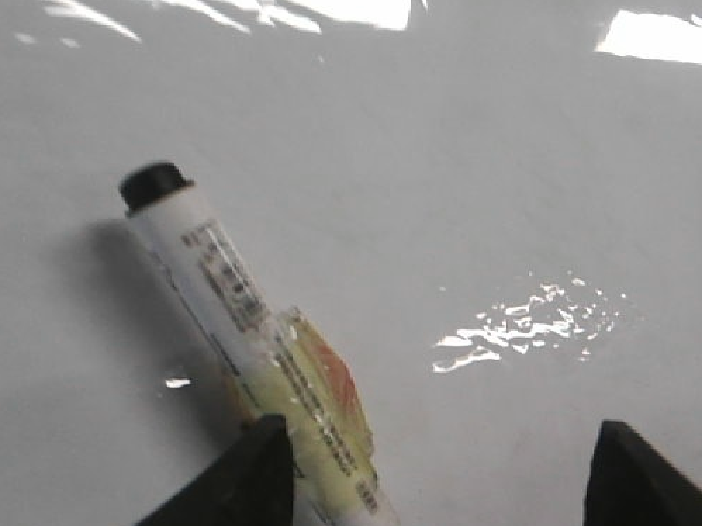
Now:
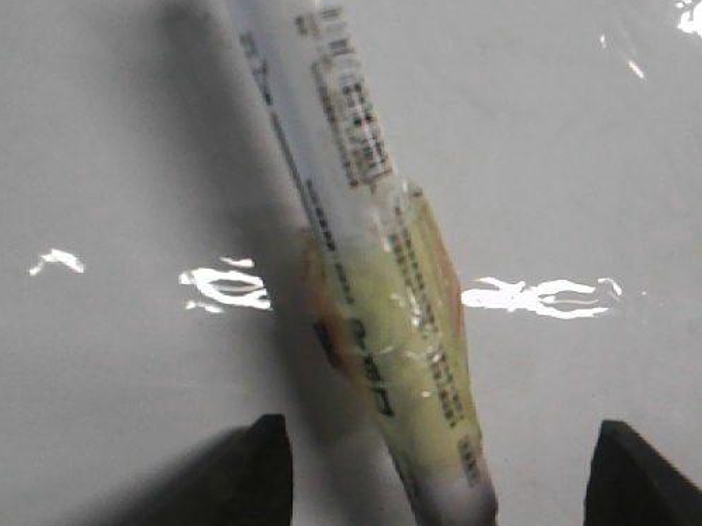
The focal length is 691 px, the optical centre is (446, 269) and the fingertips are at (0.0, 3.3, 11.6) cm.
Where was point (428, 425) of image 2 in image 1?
[330, 479]
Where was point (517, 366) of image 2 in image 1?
[414, 416]
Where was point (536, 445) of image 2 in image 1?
[443, 474]
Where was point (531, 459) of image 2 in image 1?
[441, 486]
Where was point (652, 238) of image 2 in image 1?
[506, 295]
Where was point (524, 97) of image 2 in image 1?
[377, 222]
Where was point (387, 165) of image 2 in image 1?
[265, 310]
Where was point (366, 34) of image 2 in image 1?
[244, 211]
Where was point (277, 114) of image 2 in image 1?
[183, 296]
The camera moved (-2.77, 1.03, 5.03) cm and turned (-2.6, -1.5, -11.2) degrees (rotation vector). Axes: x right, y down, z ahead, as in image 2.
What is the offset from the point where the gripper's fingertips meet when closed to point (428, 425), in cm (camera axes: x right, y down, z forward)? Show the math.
In image 1: (330, 479)
Lens distortion: small
Without the rotation = (330, 479) rotated by (2.6, 1.5, 11.2) degrees = (315, 420)
Parallax in x = 315 − 428 = -113 px
Pixels from centre = 315 − 446 = -131 px
Depth = (focal length × move right − pixels from centre × move ahead) ÷ parallax = (691 × (-2.77) − (-131) × 5.03) ÷ (-113) = (-1914.07 − (-658.93)) ÷ (-113) = -1255.14 ÷ (-113) = 11.1 cm
Right of the camera = (x − centre x) × depth ÷ focal length = (428 − 446) × 11.1 ÷ 691 = -0.3 cm
Down from the camera = (y − centre y) × depth ÷ focal length = (425 − 269) × 11.1 ÷ 691 = 2.5 cm
From the fingertips = (right, down, depth) − fingertips = (-0.3, 2.5, 11.1) − (0.0, 3.3, 11.6) = (-0.3, -0.8, -0.5) cm
Would closing now pinch that exact spot? yes
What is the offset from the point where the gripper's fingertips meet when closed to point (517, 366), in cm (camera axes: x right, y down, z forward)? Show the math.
In image 1: (414, 416)
Lens distortion: small
Without the rotation = (414, 416) rotated by (2.6, 1.5, 11.2) degrees = (408, 376)
Parallax in x = 408 − 517 = -109 px
Pixels from centre = 408 − 446 = -38 px
Depth = (focal length × move right − pixels from centre × move ahead) ÷ parallax = (691 × (-2.77) − (-38) × 5.03) ÷ (-109) = (-1914.07 − (-191.14)) ÷ (-109) = -1722.93 ÷ (-109) = 15.8 cm
Right of the camera = (x − centre x) × depth ÷ focal length = (517 − 446) × 15.8 ÷ 691 = 1.6 cm
Down from the camera = (y − centre y) × depth ÷ focal length = (366 − 269) × 15.8 ÷ 691 = 2.2 cm
From the fingertips = (right, down, depth) − fingertips = (1.6, 2.2, 15.8) − (0.0, 3.3, 11.6) = (1.6, -1.1, 4.2) cm
Would closing now pinch that exact spot? no
